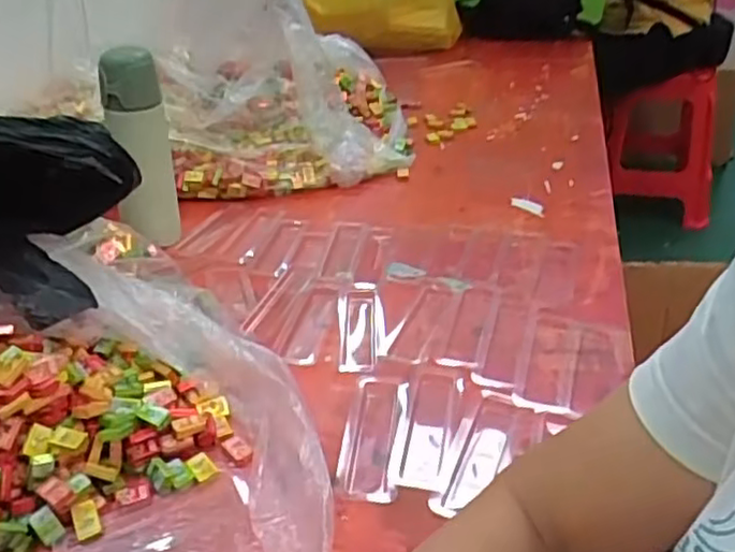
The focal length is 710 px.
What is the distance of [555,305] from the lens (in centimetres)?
74.2

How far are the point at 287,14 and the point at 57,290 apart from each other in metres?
0.635

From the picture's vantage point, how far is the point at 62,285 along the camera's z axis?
59.4 centimetres

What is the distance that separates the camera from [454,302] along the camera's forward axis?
755 mm

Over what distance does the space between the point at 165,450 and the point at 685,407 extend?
0.394 meters

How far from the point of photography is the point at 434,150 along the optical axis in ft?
3.616

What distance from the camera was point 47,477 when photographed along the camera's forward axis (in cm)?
51.7

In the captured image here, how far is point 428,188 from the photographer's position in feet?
3.214

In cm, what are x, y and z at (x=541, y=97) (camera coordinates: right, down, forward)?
(31.7, -32.7, 130.6)

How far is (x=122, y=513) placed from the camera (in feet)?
1.718

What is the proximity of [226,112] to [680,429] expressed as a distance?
32.51 inches

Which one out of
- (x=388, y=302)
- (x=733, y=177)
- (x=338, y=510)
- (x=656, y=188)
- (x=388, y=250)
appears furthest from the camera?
(x=733, y=177)

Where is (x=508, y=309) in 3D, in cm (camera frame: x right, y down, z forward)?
(14.3, 3.4, 73.6)

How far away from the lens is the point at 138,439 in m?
0.561

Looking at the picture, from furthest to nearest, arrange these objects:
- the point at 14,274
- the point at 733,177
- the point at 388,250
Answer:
the point at 733,177 > the point at 388,250 > the point at 14,274

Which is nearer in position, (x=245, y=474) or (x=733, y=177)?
(x=245, y=474)

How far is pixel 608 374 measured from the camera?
64.9cm

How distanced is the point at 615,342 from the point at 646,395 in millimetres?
355

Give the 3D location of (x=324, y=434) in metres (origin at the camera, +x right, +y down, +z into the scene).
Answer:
(-0.036, 0.130, 0.591)

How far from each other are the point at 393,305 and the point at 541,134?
1.786ft

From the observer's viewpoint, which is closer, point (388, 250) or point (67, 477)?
point (67, 477)

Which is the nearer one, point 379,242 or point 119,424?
point 119,424

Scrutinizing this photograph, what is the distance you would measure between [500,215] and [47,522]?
0.631 m
